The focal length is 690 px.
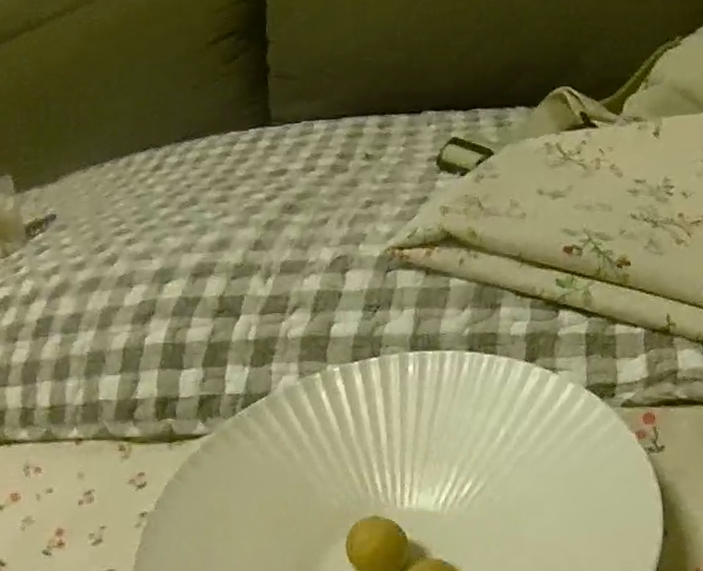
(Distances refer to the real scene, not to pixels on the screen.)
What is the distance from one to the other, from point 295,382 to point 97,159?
2.443 ft

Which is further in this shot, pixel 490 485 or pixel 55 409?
pixel 55 409

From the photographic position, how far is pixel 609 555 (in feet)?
0.705

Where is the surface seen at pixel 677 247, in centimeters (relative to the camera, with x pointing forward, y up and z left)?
(34.6, 2.7, -17.5)

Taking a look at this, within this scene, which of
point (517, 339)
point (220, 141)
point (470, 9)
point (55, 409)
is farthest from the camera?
point (220, 141)

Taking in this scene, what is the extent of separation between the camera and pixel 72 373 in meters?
0.428

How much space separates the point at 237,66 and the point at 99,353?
22.49 inches

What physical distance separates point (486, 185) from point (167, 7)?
0.663m

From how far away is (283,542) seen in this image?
11.31 inches

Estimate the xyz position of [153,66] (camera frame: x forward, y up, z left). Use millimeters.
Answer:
(909, 314, 281)

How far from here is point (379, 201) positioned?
51.1cm

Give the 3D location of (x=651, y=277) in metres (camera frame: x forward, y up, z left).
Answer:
(0.327, 0.008, -0.150)

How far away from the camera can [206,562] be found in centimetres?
27.1

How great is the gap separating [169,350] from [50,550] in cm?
13.7

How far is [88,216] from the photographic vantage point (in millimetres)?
682

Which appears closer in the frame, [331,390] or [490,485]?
[490,485]

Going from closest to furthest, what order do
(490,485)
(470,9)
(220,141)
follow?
(490,485) → (470,9) → (220,141)

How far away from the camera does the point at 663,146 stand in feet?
1.453

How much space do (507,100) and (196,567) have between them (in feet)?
2.045

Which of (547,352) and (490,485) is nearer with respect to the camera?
(490,485)

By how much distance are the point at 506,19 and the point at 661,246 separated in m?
0.472

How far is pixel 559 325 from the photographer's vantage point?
341mm

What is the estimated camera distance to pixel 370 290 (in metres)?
0.392
